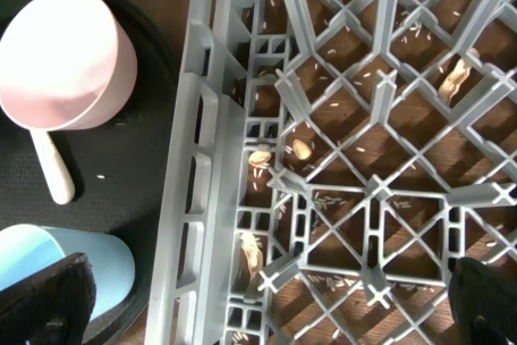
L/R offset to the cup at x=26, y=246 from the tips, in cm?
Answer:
I'd say 15.9 cm left.
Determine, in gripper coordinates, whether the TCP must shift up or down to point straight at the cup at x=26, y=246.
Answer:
Move down.
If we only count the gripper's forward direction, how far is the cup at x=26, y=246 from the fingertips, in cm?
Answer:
The cup at x=26, y=246 is 11.7 cm ahead.
